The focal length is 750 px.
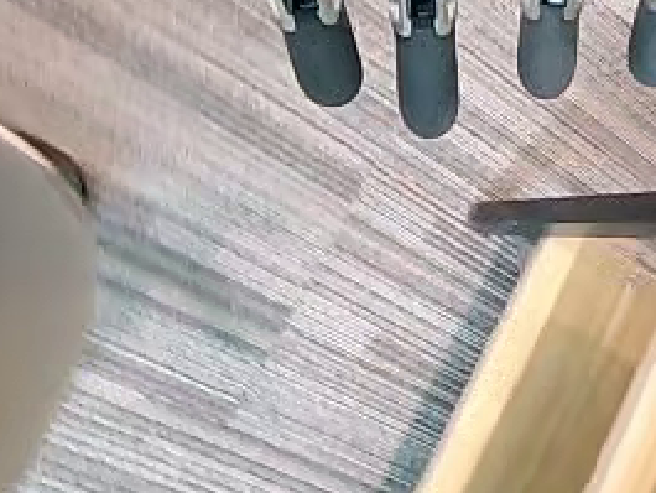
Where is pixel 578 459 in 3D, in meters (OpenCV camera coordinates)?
(0.196, 0.167, 0.570)

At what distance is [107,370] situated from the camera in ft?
1.914

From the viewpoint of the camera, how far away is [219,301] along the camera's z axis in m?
0.602

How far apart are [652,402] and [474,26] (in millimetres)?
386

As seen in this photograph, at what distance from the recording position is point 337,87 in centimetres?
17.5

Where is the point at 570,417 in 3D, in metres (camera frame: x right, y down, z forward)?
(0.190, 0.134, 0.567)

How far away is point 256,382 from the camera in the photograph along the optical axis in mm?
614

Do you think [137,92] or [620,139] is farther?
[620,139]

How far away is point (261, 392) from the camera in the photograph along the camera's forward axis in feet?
2.021

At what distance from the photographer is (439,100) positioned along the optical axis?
0.180m

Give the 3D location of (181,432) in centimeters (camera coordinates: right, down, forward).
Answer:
(-10.6, 14.0, 60.1)

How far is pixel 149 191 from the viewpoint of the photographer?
1.912ft

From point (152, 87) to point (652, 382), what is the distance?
40.4 cm

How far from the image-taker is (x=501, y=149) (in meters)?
0.665

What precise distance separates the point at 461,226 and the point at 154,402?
0.285 metres

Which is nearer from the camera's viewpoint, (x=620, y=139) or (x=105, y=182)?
(x=105, y=182)

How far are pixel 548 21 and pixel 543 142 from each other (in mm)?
541

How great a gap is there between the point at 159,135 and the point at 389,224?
0.193m

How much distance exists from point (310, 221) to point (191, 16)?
0.584ft

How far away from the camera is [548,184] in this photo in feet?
2.235
